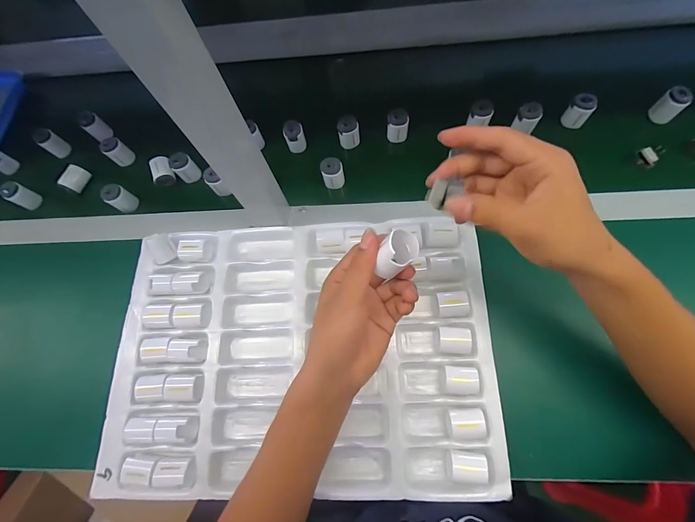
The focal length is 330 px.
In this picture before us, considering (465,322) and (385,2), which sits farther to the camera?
(385,2)

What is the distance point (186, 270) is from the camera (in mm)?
433

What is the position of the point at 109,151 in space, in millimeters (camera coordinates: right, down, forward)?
(-365, -168, 503)

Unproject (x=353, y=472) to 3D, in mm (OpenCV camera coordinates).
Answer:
(7, 233, 361)

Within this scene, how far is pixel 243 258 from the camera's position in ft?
1.493

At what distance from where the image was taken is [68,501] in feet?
2.553

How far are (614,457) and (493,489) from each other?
17.7 cm

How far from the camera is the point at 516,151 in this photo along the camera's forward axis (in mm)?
242

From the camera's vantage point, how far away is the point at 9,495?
718mm

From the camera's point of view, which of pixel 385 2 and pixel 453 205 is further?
pixel 385 2

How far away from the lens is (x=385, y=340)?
0.305 m

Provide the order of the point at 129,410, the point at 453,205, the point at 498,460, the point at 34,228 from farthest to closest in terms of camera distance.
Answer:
the point at 34,228 > the point at 129,410 > the point at 498,460 > the point at 453,205

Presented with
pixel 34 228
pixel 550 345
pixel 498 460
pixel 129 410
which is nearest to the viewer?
pixel 498 460

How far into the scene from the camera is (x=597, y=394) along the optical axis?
40.8 centimetres

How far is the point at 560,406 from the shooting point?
0.431 metres

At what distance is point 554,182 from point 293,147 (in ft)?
1.219

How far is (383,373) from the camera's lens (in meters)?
0.381

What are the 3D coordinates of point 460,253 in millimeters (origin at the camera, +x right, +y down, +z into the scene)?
(142, -10, 410)

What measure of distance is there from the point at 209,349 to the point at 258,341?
0.059 m

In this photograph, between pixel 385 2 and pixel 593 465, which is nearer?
pixel 593 465

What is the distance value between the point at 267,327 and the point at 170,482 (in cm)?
18.6

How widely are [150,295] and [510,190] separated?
0.433 m

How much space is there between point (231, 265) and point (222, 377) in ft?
0.461
